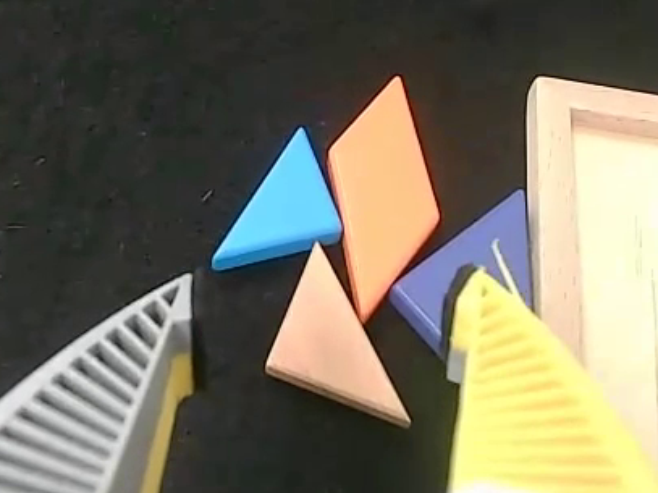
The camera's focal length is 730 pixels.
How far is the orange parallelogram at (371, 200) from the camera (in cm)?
19.2
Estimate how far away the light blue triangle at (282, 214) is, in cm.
18.9
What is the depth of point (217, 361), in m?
0.178
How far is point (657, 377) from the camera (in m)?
0.174
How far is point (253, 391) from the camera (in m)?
0.174
